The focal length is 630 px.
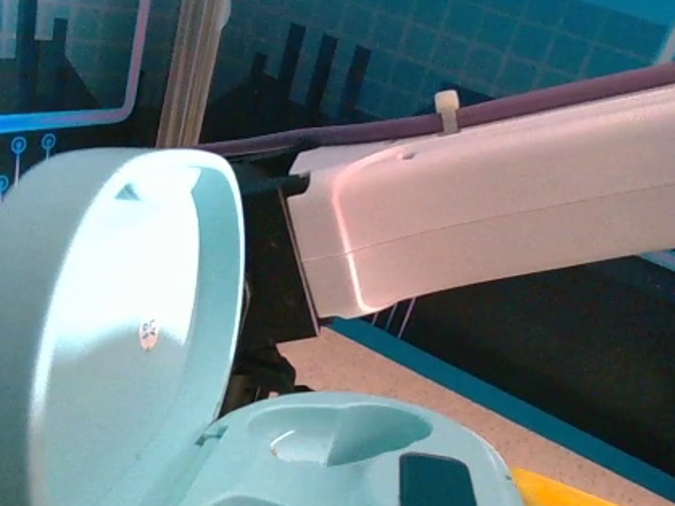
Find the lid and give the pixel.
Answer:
(91, 374)

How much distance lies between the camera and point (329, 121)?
745mm

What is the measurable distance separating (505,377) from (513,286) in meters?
0.112

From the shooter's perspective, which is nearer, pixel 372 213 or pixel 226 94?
pixel 372 213

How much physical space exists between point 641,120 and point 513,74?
48.4cm

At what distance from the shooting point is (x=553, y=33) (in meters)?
0.622

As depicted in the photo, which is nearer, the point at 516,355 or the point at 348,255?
the point at 348,255

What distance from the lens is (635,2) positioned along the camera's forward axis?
58.6cm

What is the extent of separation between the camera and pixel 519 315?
70.1cm

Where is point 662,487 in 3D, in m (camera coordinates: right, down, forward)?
(0.339, 0.244, 0.644)

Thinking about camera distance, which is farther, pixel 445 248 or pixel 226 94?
pixel 226 94

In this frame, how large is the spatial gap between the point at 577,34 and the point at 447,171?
1.601 ft

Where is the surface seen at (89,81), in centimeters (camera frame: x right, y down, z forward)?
(-26.7, -18.5, 67.7)

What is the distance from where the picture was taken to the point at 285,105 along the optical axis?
2.506 ft

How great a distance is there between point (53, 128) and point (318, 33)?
1.010 ft

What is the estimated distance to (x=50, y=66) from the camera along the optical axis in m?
0.624

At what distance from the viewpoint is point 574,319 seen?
0.677 m

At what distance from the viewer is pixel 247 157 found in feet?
0.858
